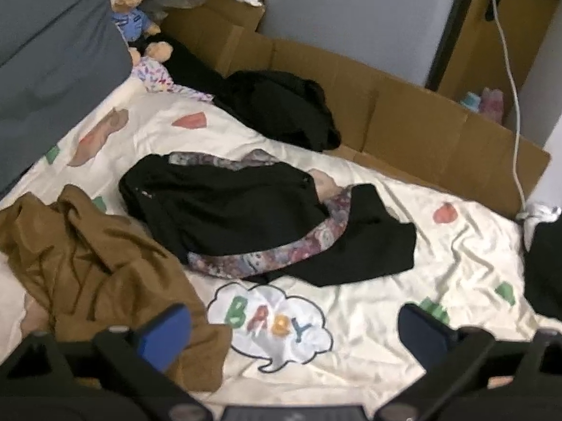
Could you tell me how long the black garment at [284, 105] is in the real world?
0.289 m.
